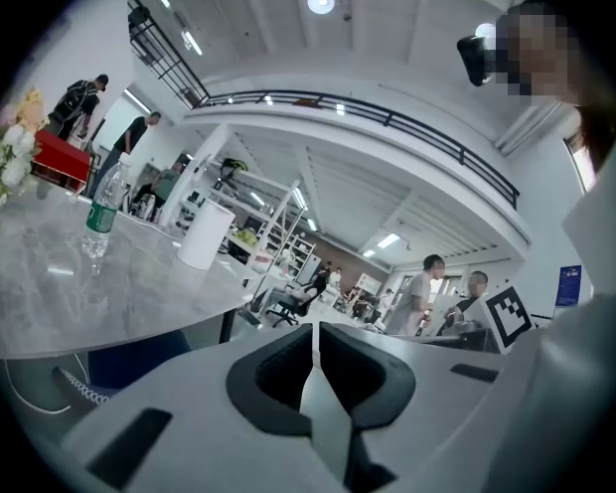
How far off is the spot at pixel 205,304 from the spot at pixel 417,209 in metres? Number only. 3.12
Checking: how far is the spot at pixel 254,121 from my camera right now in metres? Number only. 2.10
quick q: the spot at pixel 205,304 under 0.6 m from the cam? yep
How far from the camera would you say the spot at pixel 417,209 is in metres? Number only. 2.32
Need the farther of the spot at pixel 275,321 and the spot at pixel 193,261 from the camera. spot at pixel 275,321
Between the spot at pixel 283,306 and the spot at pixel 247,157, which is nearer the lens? spot at pixel 283,306
